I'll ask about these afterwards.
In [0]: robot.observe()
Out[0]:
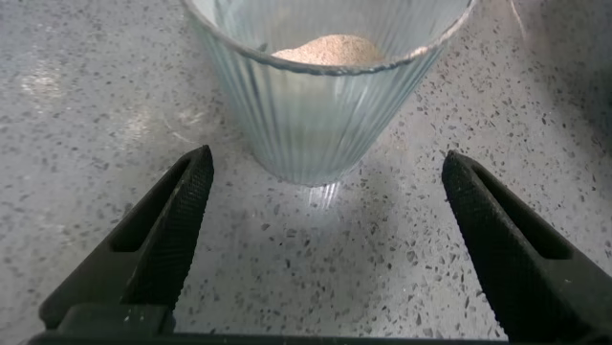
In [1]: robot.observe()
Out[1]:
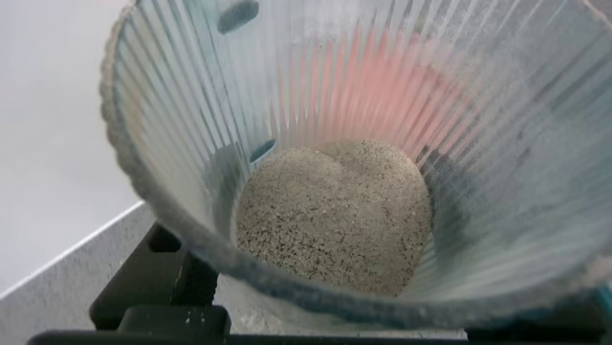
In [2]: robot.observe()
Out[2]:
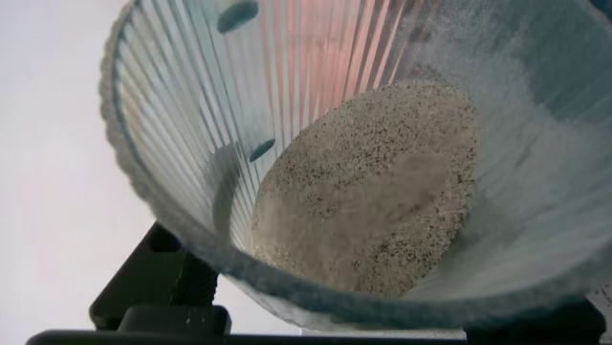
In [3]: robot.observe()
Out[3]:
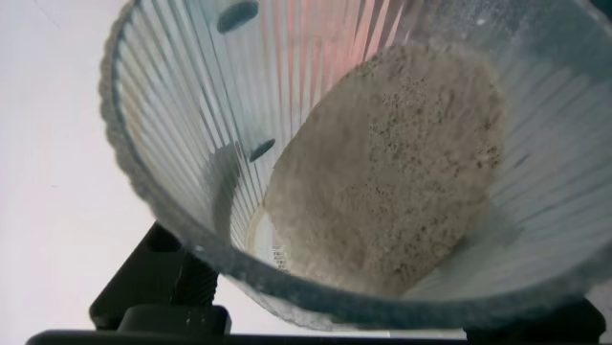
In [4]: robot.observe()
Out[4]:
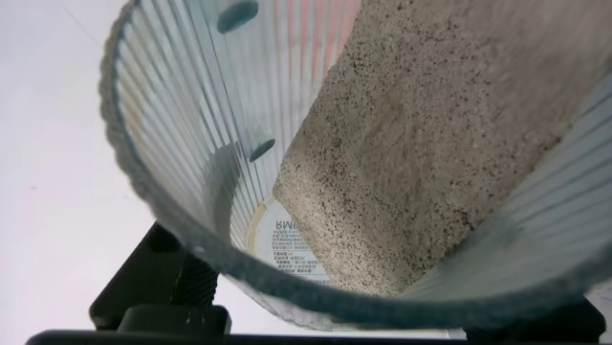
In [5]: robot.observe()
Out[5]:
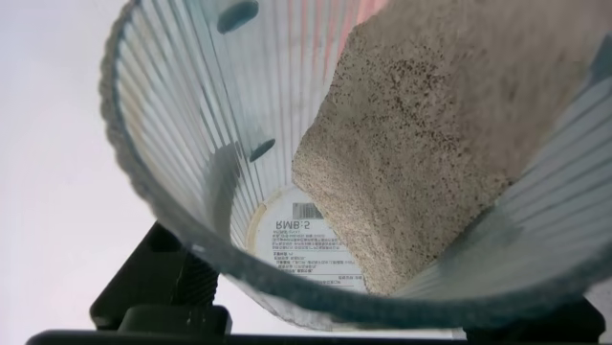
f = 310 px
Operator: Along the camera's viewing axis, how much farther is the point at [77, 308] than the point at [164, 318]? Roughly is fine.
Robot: About 26 cm.
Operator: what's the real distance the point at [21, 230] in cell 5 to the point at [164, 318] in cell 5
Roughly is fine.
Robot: Looks like 36 cm.
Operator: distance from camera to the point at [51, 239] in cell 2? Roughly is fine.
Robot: 33 cm or so.
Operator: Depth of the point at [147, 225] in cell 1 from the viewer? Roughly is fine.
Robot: About 37 cm.
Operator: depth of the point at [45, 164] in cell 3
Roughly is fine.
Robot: 30 cm.
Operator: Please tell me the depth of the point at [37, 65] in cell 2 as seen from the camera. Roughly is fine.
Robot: Maybe 31 cm.
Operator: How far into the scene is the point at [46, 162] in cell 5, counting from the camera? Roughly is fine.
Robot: Roughly 31 cm.
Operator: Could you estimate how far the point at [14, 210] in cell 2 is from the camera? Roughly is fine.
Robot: The camera is 32 cm from the point at [14, 210] in cell 2.
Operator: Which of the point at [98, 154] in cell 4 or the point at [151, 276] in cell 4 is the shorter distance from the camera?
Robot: The point at [151, 276] in cell 4, I think.
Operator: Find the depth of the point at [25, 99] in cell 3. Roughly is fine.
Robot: 30 cm, roughly.
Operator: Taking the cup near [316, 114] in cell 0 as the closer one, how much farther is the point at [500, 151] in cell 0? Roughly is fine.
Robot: 9 cm behind.
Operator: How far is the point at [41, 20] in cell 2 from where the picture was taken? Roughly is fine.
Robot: Its depth is about 30 cm.
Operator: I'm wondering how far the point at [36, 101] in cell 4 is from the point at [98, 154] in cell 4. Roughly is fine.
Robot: Somewhere around 7 cm.
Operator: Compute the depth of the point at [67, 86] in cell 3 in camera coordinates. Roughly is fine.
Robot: Depth: 29 cm.
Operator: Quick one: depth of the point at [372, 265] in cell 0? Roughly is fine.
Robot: Estimated at 16 cm.
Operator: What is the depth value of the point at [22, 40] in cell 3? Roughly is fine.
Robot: Roughly 29 cm from the viewpoint.
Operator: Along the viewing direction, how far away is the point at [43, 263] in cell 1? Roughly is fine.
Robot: It's roughly 41 cm from the lens.
